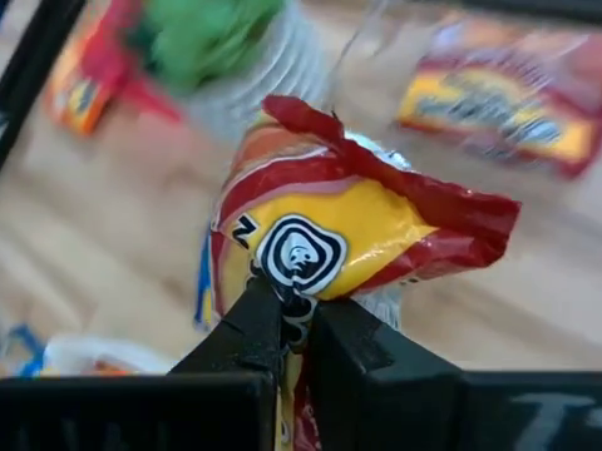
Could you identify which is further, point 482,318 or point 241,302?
point 482,318

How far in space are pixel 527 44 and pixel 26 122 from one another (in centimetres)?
60.1

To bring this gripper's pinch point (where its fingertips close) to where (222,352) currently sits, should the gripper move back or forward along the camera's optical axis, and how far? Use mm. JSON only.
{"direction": "back", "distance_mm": 46}

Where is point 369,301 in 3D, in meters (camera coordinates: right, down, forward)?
(0.016, 0.018, 0.098)

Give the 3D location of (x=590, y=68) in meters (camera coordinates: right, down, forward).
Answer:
(0.191, -0.105, 0.291)

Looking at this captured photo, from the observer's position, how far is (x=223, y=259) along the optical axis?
0.11m

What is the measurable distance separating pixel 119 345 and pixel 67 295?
0.10 m

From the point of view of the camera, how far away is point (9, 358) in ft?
1.49

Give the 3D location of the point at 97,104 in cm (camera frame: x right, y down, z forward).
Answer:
(-24.5, -14.6, 46.5)

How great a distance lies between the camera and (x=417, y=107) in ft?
1.01

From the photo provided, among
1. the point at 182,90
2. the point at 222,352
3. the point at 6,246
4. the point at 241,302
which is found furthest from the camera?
the point at 6,246

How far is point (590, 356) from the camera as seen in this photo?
0.28 meters

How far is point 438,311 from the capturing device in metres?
0.32

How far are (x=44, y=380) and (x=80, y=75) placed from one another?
21.15 inches

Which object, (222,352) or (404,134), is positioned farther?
(404,134)

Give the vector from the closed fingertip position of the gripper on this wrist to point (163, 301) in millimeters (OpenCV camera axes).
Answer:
(-138, 58, 289)

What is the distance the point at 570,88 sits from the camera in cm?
29.2

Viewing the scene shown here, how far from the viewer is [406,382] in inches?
2.03

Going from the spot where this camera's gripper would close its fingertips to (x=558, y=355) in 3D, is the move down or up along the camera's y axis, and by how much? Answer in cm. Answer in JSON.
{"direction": "down", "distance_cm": 6.8}

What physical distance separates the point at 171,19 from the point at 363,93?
0.18 metres

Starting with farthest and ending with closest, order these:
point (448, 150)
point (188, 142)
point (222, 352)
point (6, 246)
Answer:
1. point (6, 246)
2. point (188, 142)
3. point (448, 150)
4. point (222, 352)

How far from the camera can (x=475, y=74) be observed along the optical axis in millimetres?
302

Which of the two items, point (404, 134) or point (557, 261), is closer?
point (557, 261)

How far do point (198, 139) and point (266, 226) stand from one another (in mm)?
355

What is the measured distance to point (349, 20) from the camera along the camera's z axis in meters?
0.40

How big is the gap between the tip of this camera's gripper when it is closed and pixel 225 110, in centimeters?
22.2

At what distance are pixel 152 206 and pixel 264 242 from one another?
366 mm
